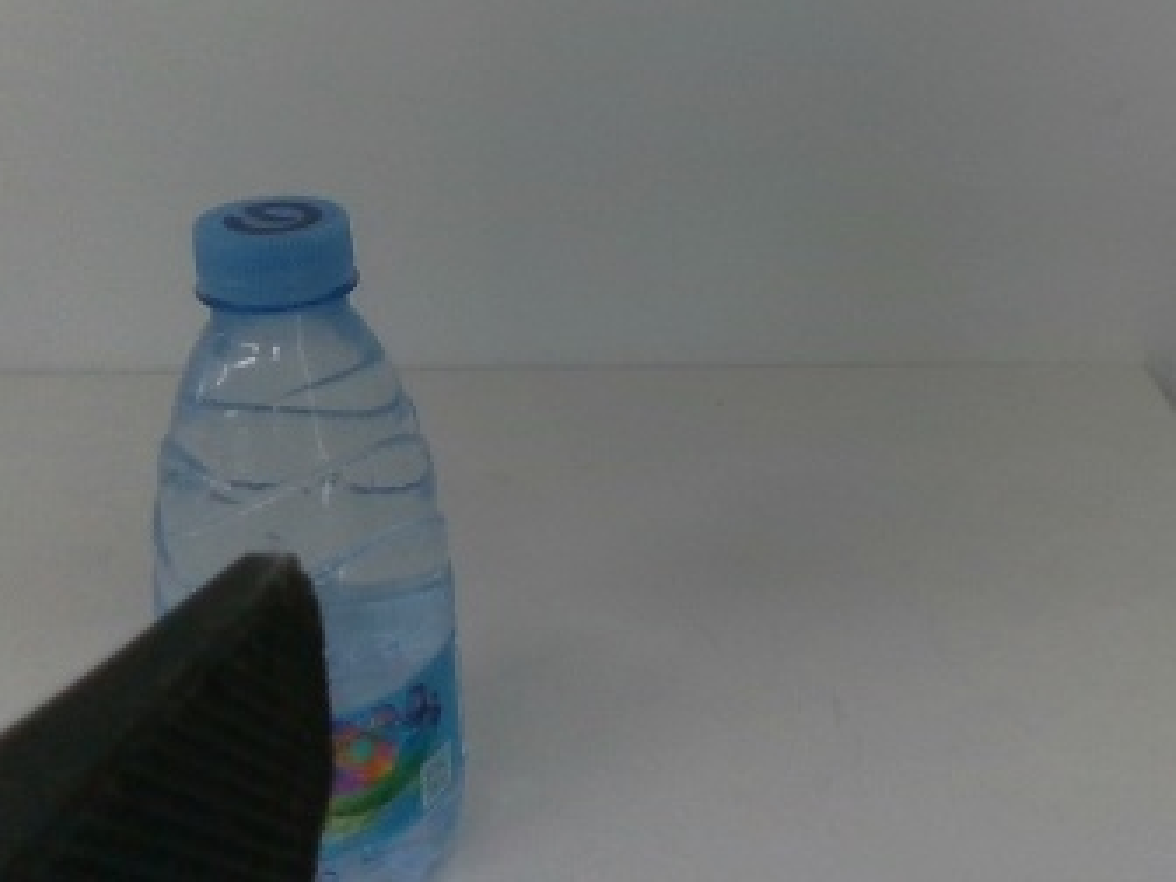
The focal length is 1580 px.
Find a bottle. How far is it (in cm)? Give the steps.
Location: (295, 456)
Opposite edges: (156, 549), (442, 533)
Apparent size = √((442 − 156)² + (549 − 533)²) = 286 px
Real size ≈ 5.9 cm
Distance from the camera = focal length × real size ÷ apparent size = 1580 × 5.9 ÷ 286 = 32.6 cm
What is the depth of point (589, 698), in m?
0.440
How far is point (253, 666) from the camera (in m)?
0.103
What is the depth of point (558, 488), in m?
0.555
